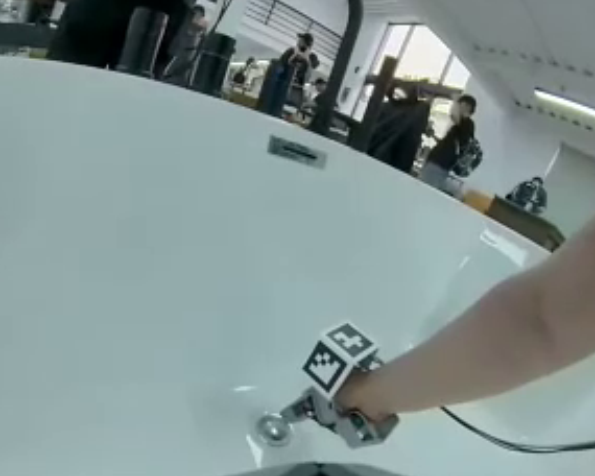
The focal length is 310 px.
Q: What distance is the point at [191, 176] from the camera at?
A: Around 428 mm.
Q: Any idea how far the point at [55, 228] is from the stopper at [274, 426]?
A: About 426 mm, straight-line.
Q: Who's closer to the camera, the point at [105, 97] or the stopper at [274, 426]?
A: Should be the point at [105, 97].
